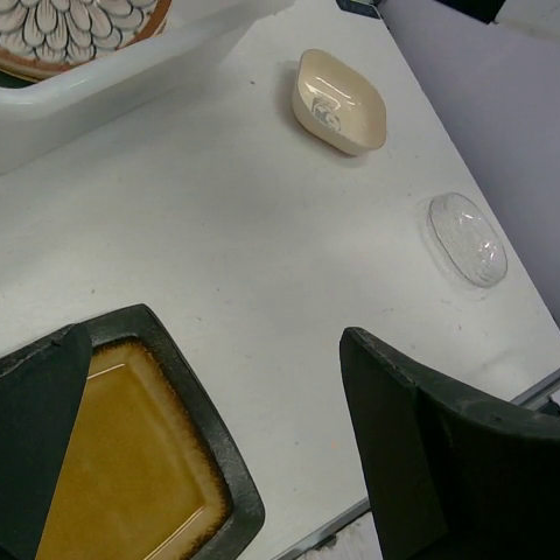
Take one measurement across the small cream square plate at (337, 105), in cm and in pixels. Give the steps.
Actual size ~ 13.8 cm
Edge pixels: (298, 79), (385, 135)
Size in the image = sqrt((385 - 298)**2 + (135 - 79)**2) = 103 px
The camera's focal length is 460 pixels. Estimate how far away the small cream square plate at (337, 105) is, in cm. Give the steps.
Depth = focal length * actual size / size in the image = 460 * 13.8 / 103 = 61.6 cm
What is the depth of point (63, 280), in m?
0.361
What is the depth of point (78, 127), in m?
0.393
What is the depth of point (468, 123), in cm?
79.6
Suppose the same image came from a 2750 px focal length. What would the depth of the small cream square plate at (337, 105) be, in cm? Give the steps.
Depth = focal length * actual size / size in the image = 2750 * 13.8 / 103 = 368.4 cm
